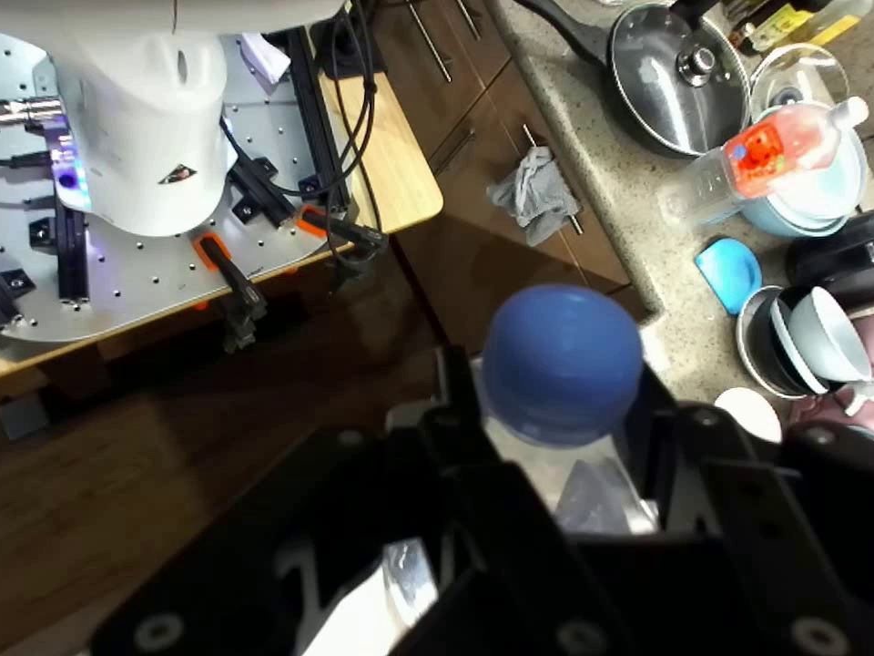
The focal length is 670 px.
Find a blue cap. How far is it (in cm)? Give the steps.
Location: (564, 349)
Edges: (541, 444), (580, 288)
Span in pixels = √((580 − 541)² + (444 − 288)²) = 161 px
Actual span ≈ 3.5 cm
Depth = focal length × actual span ÷ span in pixels = 670 × 3.5 ÷ 161 = 14.6 cm
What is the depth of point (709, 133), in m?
1.06
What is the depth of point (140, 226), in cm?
66.6
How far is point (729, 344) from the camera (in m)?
1.03
